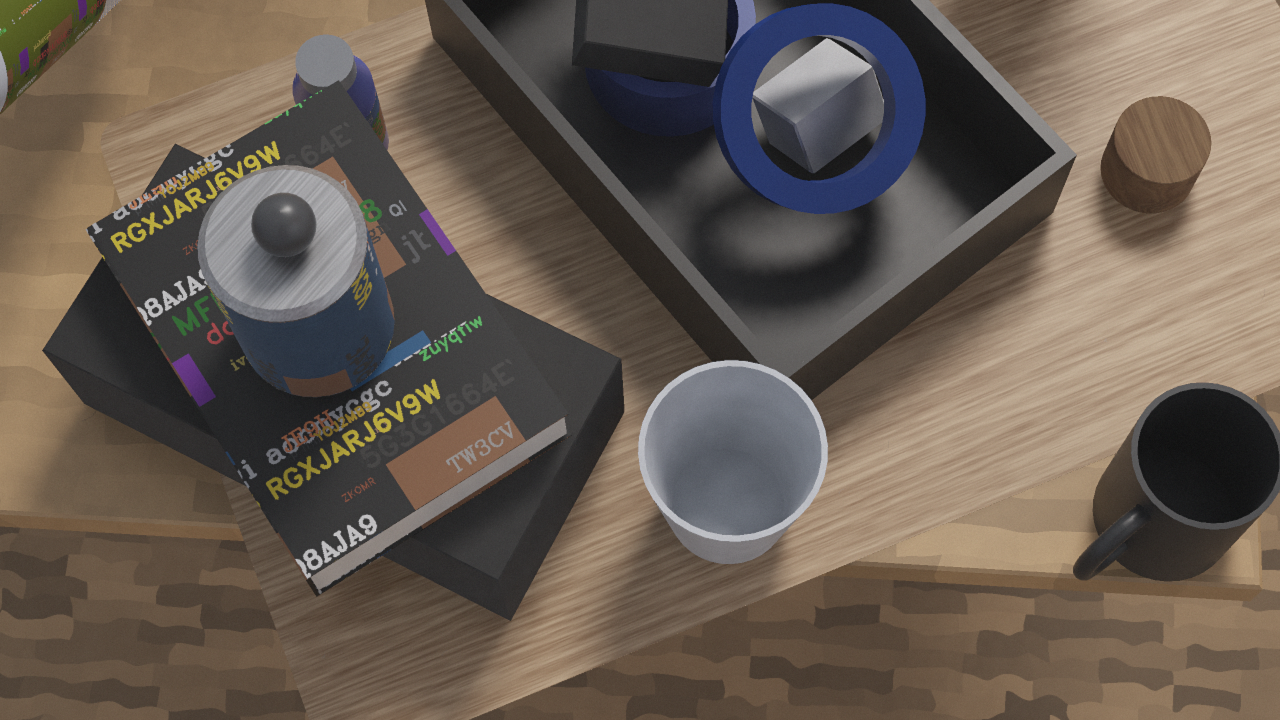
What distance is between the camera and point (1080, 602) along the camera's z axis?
1760 mm

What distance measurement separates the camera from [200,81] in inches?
48.83

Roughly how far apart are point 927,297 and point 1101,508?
0.142 meters

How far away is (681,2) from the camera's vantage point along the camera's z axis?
1.153 metres

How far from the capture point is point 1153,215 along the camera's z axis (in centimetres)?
120.5

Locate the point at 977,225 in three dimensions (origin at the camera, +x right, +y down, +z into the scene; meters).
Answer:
(0.172, -0.069, 1.123)

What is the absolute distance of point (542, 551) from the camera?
1128 millimetres

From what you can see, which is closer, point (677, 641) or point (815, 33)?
point (815, 33)

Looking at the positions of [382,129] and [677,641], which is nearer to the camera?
[382,129]

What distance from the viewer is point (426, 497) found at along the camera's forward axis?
1032 mm

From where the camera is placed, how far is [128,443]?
3.836 ft

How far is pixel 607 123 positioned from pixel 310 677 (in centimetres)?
34.4

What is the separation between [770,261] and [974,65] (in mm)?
151

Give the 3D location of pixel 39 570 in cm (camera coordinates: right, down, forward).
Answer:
(-48.5, 17.0, 178.0)

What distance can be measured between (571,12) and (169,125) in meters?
0.234

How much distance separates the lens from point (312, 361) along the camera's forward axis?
3.277 ft

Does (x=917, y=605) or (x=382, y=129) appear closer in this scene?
(x=382, y=129)
